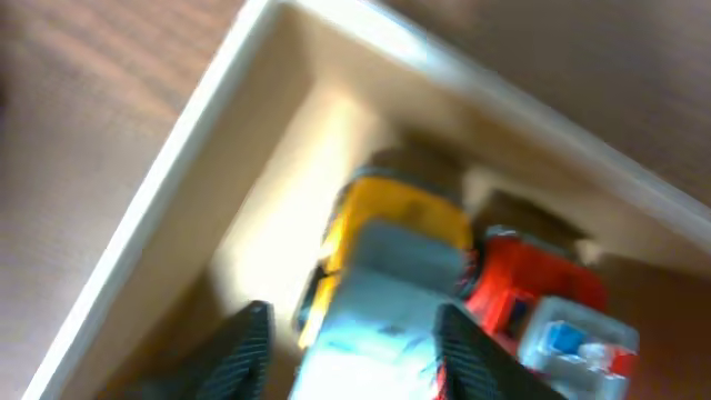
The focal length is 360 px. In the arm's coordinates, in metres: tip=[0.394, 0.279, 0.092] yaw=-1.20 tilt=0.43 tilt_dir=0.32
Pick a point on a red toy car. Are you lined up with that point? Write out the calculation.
Red toy car: at (533, 290)
Spot straight below the gripper: (350, 306)
Gap right in the picture ≈ 0.073 m
Gap up in the picture ≈ 0.000 m
Picture right, in the arm's axes = (cos(yaw), sin(yaw)) = (cos(-1.20), sin(-1.20)) = (0.362, -0.932)
Picture up, in the arm's axes = (-sin(yaw), cos(yaw)) = (0.932, 0.362)
Move = gap right · picture right + gap up · picture up = 0.073 · (0.362, -0.932) + 0.000 · (0.932, 0.362) = (0.026, -0.068) m
New position = tip + move = (0.394, 0.279) + (0.026, -0.068) = (0.420, 0.211) m
Distance to move = √(0.026² + (-0.068)²) = 0.073 m
Lined up (within 0.02 m)? 0.073 ≥ 0.02, so no
